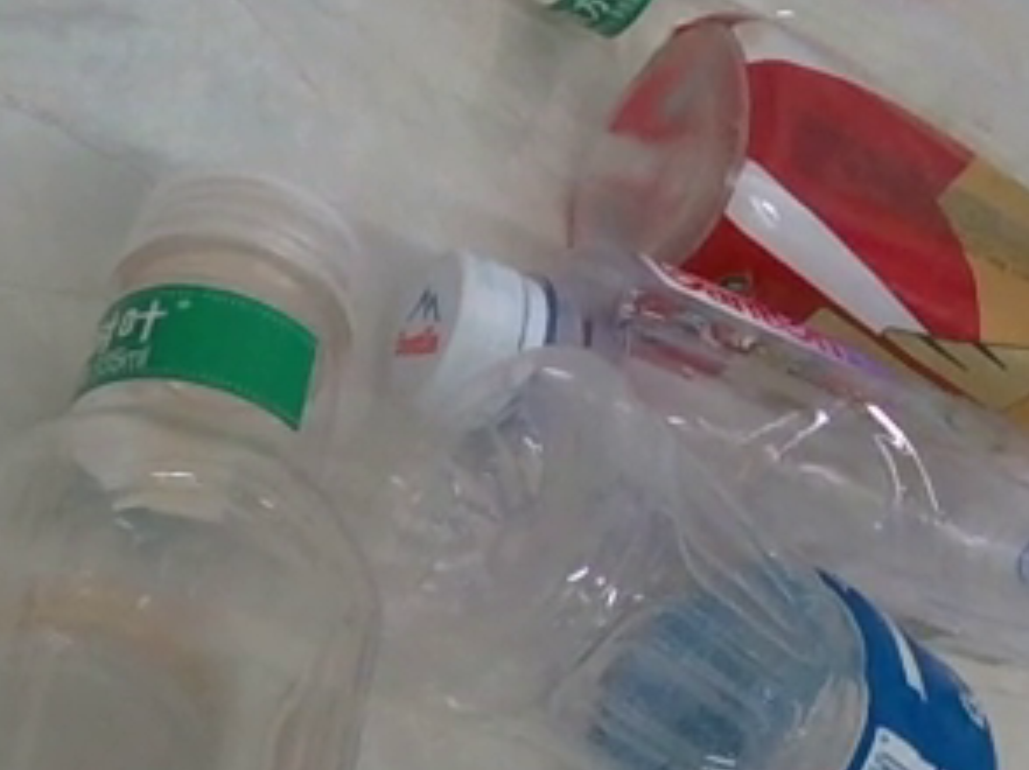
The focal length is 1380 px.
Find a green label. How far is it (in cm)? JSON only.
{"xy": [190, 334], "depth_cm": 20.5}
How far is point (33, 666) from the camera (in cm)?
20.4
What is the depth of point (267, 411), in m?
0.204
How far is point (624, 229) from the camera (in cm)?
31.0
